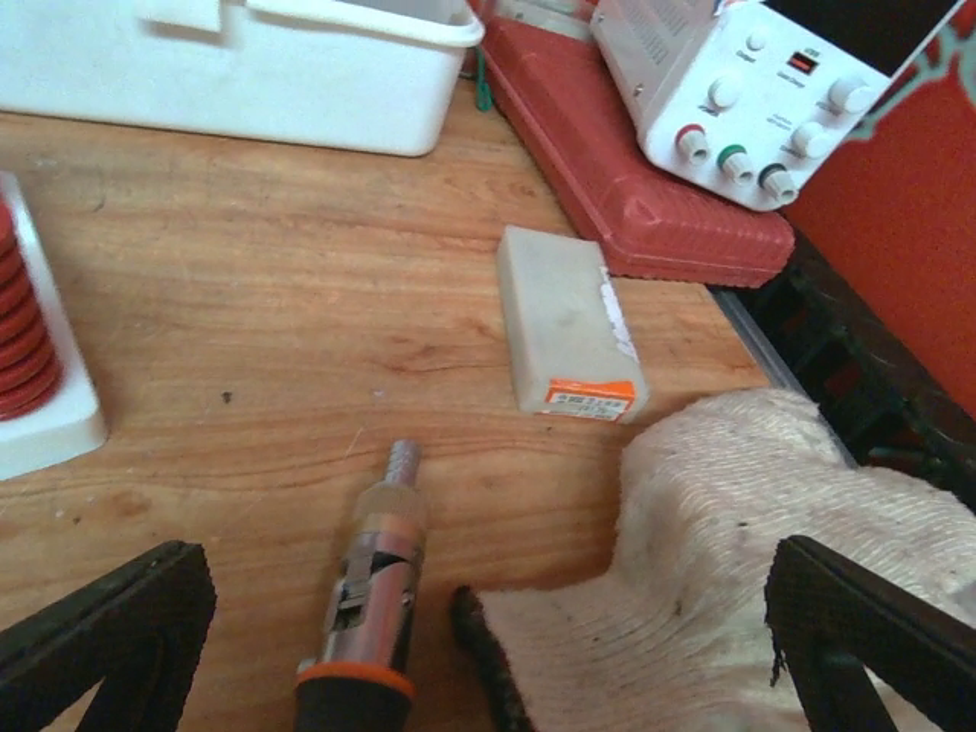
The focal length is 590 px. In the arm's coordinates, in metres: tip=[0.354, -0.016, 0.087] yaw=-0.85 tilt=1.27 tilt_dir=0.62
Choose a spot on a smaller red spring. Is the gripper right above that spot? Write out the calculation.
Smaller red spring: pixel (28, 359)
Going straight down, the gripper lands at: (420, 674)
Gap right in the picture ≈ -0.107 m
Gap up in the picture ≈ 0.058 m
Picture right, in the arm's axes = (cos(yaw), sin(yaw)) = (cos(-0.85), sin(-0.85)) = (0.660, -0.751)
Picture up, in the arm's axes = (-sin(yaw), cos(yaw)) = (0.751, 0.660)
Move = gap right × picture right + gap up × picture up = -0.107 × (0.660, -0.751) + 0.058 × (0.751, 0.660) = (-0.027, 0.119) m
Goal = tip + move = (0.354, -0.016) + (-0.027, 0.119) = (0.327, 0.103) m
Length of the move = √((-0.027)² + 0.119²) = 0.122 m
Lined up (within 0.02 m)? 0.122 ≥ 0.02, so no
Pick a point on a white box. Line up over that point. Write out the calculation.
White box: pixel (307, 72)
Going straight down, the gripper lands at: (420, 674)
Gap right in the picture ≈ -0.080 m
Gap up in the picture ≈ 0.239 m
Picture right, in the arm's axes = (cos(yaw), sin(yaw)) = (cos(-0.85), sin(-0.85)) = (0.660, -0.751)
Picture up, in the arm's axes = (-sin(yaw), cos(yaw)) = (0.751, 0.660)
Move = gap right × picture right + gap up × picture up = -0.080 × (0.660, -0.751) + 0.239 × (0.751, 0.660) = (0.127, 0.218) m
Goal = tip + move = (0.354, -0.016) + (0.127, 0.218) = (0.481, 0.202) m
Length of the move = √(0.127² + 0.218²) = 0.252 m
Lined up before the move (within 0.02 m)? 0.252 ≥ 0.02, so no
